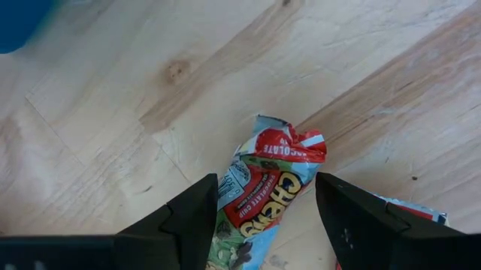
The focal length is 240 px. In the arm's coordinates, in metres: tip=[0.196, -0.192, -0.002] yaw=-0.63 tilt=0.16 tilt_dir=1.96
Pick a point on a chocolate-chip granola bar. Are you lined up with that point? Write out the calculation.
Chocolate-chip granola bar: at (259, 190)
Spot straight below the gripper: (265, 179)
Error right in the picture ~ -0.001 m
Error up in the picture ~ 0.002 m
Picture right, in the arm's axes = (cos(yaw), sin(yaw)) = (cos(-0.63), sin(-0.63)) = (0.808, -0.589)
Picture up, in the arm's axes = (-sin(yaw), cos(yaw)) = (0.589, 0.808)
Move = error right * picture right + error up * picture up = -0.001 * (0.808, -0.589) + 0.002 * (0.589, 0.808) = (0.000, 0.002) m
New position = tip + move = (0.196, -0.192) + (0.000, 0.002) = (0.196, -0.190) m
Distance to move = sqrt(0.000**2 + 0.002**2) = 0.002 m
Lined up (within 0.02 m)? 0.002 < 0.02, so yes
